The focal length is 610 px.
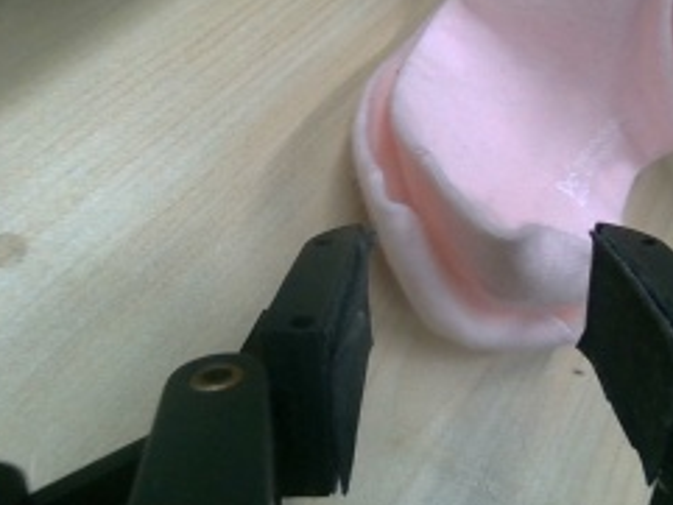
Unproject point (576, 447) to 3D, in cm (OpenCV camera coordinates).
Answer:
(6.1, 5.0, 14.8)

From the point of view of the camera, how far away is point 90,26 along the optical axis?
13.2 centimetres

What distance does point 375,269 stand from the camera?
5.55 inches

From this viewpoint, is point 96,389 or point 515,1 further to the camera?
point 515,1

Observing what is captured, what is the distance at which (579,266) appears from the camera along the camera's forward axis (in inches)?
4.53

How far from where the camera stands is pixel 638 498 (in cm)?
15.0

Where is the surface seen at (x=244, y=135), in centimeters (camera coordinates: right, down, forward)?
(-2.0, -2.6, 13.8)

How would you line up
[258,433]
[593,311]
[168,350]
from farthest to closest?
[168,350] > [593,311] > [258,433]

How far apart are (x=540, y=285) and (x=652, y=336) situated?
0.131ft

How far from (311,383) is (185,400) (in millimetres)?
14

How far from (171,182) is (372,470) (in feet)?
0.24

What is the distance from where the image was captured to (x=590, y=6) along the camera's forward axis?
142mm

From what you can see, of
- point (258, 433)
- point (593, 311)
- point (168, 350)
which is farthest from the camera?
point (168, 350)

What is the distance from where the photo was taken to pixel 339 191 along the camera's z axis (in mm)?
143

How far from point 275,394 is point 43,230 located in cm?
6.6

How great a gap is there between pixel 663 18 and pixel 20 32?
0.14 meters

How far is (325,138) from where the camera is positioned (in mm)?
146

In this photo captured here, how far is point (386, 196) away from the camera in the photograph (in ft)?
0.43

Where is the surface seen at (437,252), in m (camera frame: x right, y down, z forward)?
(0.022, 0.000, 0.132)

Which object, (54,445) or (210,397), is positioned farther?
(54,445)

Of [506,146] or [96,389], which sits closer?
[96,389]

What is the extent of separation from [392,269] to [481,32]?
6.4 cm

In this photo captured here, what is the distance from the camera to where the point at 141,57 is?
0.13 metres
